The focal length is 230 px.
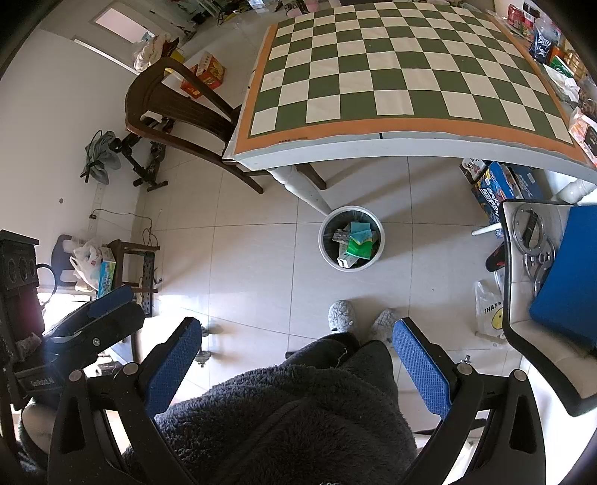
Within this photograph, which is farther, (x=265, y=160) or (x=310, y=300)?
(x=310, y=300)

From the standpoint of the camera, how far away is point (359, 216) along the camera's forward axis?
0.847m

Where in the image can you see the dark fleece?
[291,418]

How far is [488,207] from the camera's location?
28.75 inches

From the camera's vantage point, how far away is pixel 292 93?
427mm

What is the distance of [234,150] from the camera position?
1.529 feet

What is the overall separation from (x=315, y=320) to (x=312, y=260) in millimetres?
289

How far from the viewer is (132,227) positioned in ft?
6.108

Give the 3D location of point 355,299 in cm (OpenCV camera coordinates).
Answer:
(27.7, 19.7, 101.5)

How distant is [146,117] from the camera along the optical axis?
4.931 ft

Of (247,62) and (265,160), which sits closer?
(265,160)

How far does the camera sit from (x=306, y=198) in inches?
30.24

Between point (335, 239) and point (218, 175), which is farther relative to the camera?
point (218, 175)

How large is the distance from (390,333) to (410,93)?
858mm

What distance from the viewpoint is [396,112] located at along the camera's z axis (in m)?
0.334

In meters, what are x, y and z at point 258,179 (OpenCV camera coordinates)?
(-0.219, -0.456, 1.311)

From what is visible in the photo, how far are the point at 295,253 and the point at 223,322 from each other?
613mm

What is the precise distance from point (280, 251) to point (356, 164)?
23.59 inches
